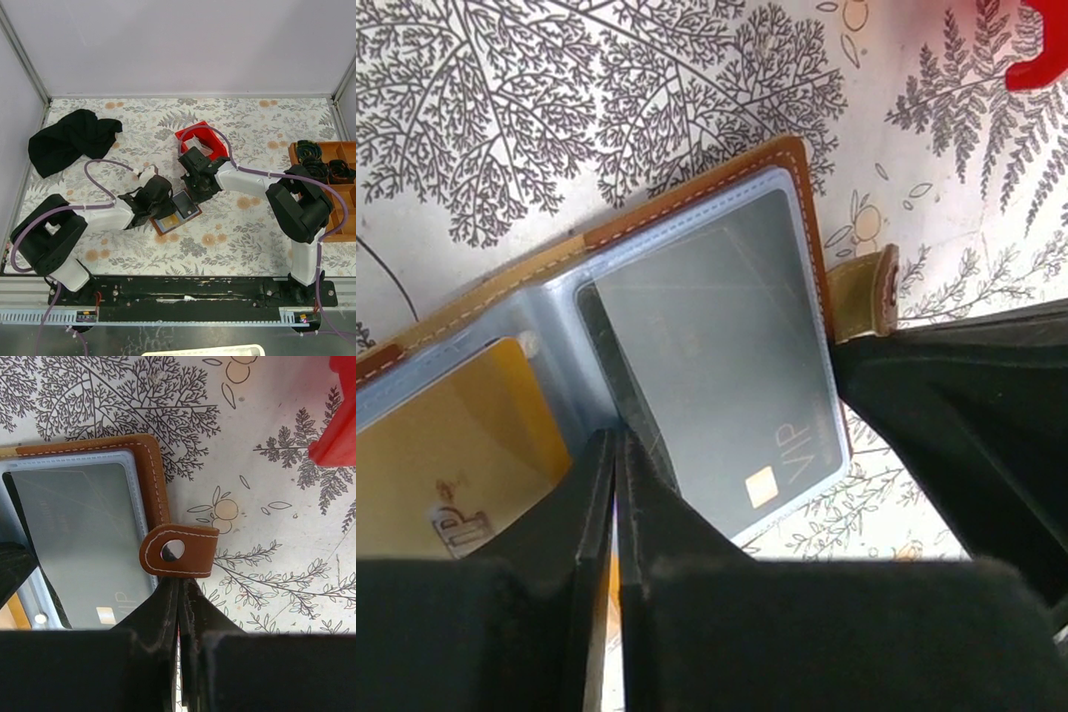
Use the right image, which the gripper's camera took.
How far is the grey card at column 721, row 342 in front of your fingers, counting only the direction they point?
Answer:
0.018 metres along the approach axis.
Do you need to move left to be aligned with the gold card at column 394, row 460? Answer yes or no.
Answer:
Yes
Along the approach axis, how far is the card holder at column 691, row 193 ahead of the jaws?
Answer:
0.037 metres forward.
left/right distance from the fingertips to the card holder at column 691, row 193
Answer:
Approximately 0.017 metres right.
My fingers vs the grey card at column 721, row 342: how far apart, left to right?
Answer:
Roughly 0.024 metres right.
